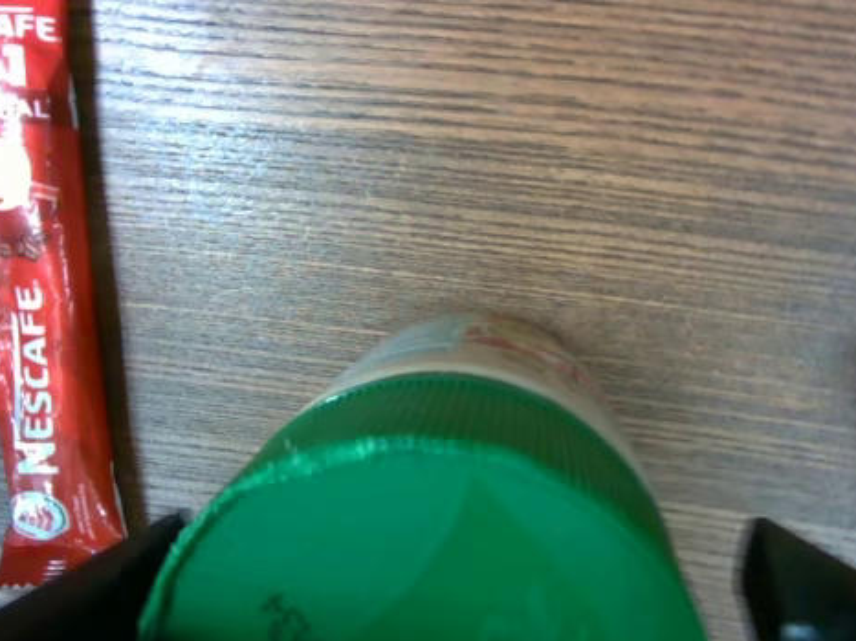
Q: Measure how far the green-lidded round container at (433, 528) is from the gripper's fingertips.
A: About 1.4in.
